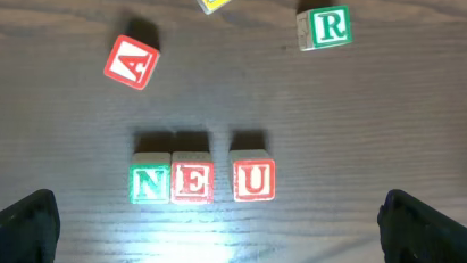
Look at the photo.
Question: Pushing the red-lettered cube at (134, 57) from its left side in the image, would it travel toward the edge or the middle of the photo?
Answer: The middle

Question: Suppose a camera move to centre the red-lettered cube at (134, 57) is too large. Which side of centre will the red-lettered cube at (134, 57) end up on, right or left?
Answer: Right

